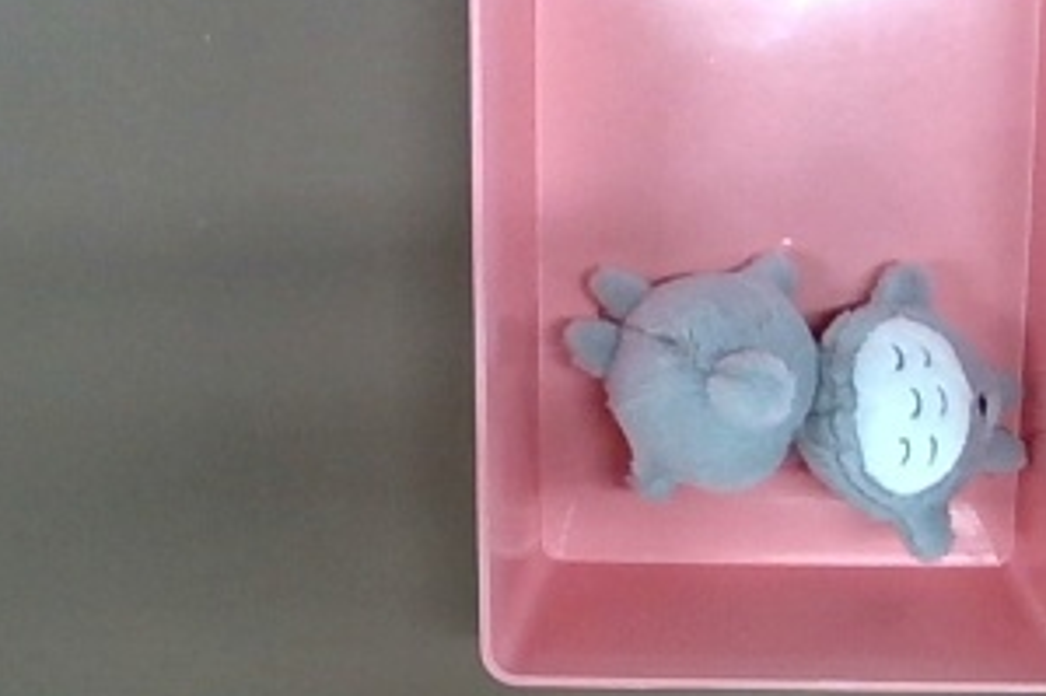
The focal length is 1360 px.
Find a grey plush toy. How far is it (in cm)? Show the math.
Location: (911, 407)
Edges: (827, 335), (982, 471)
Apparent span = √((982 - 827)² + (471 - 335)²) = 206 px
Actual span ≈ 8.6 cm
Depth = focal length × actual span / apparent span = 1360 × 8.6 / 206 = 56.8 cm
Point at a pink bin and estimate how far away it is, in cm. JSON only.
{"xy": [848, 57], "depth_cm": 59.0}
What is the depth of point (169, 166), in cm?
60.3
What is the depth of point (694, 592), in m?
0.605
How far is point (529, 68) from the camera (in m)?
0.585
